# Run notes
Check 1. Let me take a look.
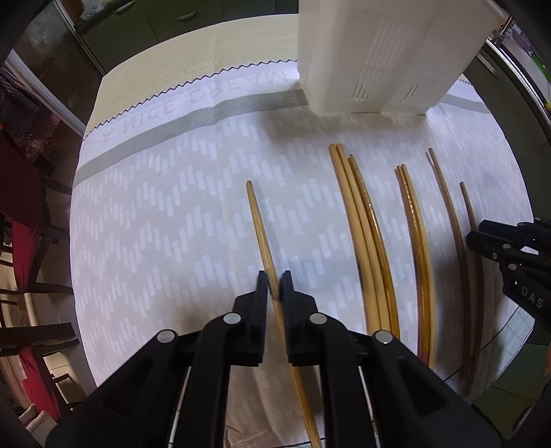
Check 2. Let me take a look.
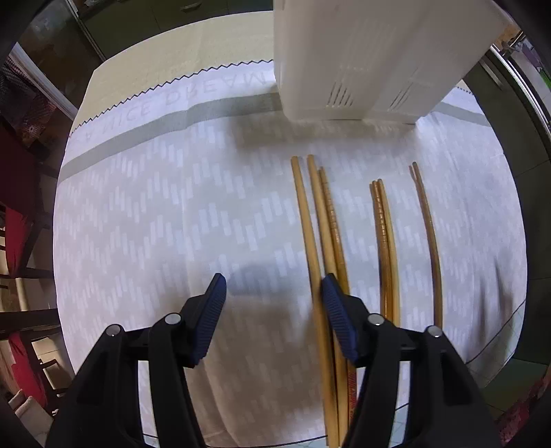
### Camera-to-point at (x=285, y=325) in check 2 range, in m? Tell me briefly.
It's 0.124 m away.

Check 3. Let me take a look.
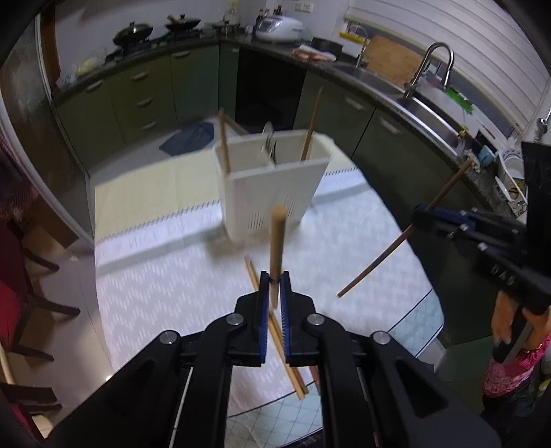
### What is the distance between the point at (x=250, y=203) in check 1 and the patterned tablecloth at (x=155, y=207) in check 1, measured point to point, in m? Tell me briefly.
Best guess: 0.074 m.

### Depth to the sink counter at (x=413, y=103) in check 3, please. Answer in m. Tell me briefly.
Maybe 0.782 m.

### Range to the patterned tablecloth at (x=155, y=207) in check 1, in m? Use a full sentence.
The camera is 0.143 m from the patterned tablecloth at (x=155, y=207) in check 1.

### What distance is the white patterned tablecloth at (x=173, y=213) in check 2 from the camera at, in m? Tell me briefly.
Estimated at 0.136 m.

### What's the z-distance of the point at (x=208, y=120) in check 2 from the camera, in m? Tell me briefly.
I'd say 0.149 m.

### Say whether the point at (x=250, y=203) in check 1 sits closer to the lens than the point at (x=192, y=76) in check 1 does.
Yes

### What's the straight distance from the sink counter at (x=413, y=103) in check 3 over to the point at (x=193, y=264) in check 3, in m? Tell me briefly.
Somewhere around 1.199 m.

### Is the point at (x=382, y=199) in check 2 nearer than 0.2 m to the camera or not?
Yes

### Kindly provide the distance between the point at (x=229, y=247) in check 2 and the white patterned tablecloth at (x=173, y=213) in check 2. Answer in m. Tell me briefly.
0.048 m or so.

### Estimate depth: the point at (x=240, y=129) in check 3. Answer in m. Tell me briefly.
That's 1.611 m.

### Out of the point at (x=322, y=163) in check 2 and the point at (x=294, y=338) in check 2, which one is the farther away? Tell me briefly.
I'd go with the point at (x=322, y=163) in check 2.

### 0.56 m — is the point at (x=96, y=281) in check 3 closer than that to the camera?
Yes

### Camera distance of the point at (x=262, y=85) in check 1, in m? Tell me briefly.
The depth is 0.164 m.

